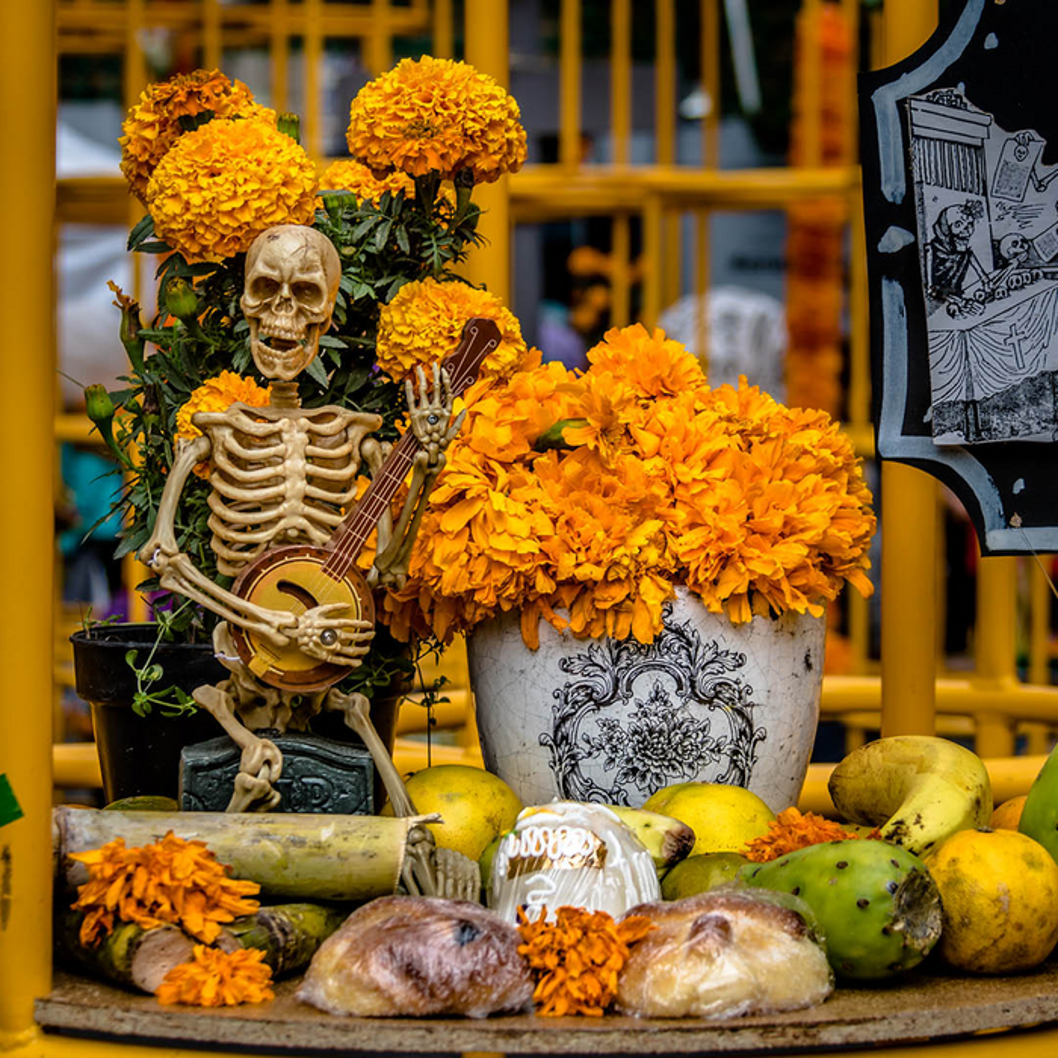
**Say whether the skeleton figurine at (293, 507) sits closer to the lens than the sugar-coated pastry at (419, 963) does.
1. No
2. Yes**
1. No

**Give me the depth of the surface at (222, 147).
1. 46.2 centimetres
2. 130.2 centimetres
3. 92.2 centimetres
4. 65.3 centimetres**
2. 130.2 centimetres

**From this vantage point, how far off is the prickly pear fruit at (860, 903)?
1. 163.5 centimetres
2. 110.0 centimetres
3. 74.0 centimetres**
2. 110.0 centimetres

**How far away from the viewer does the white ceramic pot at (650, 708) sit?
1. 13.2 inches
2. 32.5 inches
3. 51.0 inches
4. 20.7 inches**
3. 51.0 inches

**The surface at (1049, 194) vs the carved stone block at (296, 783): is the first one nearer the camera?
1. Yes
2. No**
2. No

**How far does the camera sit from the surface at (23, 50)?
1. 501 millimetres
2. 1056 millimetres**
2. 1056 millimetres

